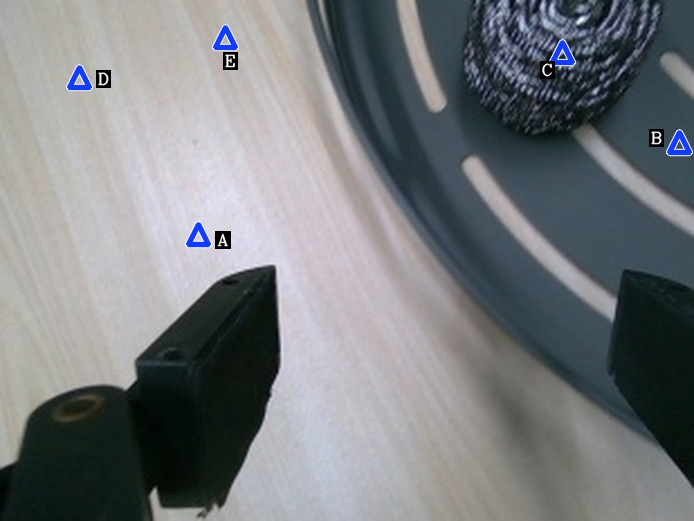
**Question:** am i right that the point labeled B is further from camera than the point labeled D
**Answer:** Nope

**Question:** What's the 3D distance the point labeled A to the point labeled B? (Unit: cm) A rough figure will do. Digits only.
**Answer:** 18

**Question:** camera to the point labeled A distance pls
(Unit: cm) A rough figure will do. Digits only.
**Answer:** 20

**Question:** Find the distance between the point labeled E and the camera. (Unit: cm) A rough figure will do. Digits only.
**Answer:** 21

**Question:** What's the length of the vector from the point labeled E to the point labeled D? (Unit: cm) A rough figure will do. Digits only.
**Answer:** 7

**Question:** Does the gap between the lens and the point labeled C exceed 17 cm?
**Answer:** Nope

